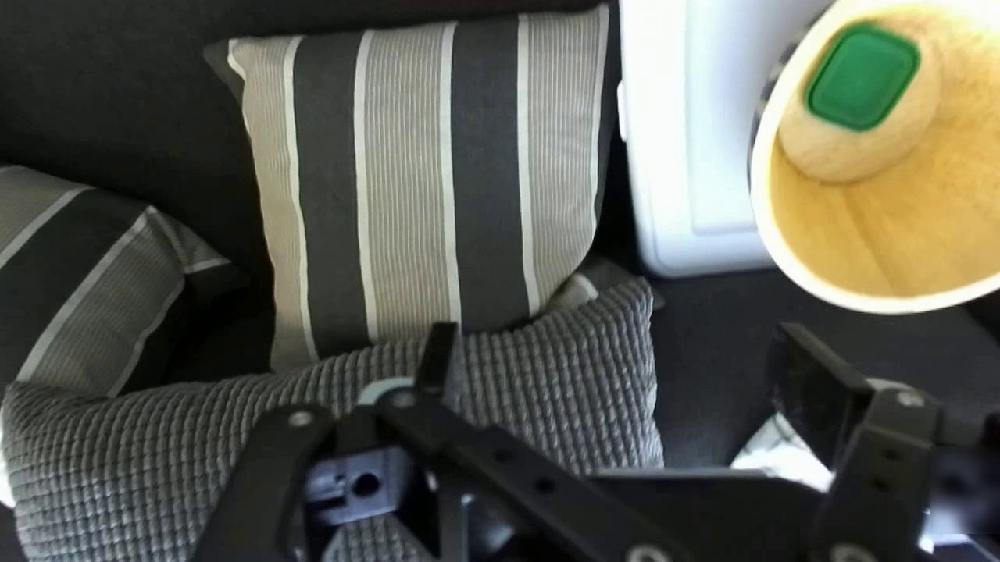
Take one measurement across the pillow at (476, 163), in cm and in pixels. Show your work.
Real size ≈ 37.8 cm
Edge pixels: (261, 203), (609, 139)
Size in the image = √((609 − 261)² + (203 − 139)²) = 354 px
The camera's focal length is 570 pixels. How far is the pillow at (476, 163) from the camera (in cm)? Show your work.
Distance from the camera = focal length × real size / size in the image = 570 × 37.8 / 354 = 60.9 cm
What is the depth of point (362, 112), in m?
0.59
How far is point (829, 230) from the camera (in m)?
0.58
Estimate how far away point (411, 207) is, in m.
0.57
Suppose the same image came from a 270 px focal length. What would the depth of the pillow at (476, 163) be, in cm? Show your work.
Distance from the camera = focal length × real size / size in the image = 270 × 37.8 / 354 = 28.8 cm
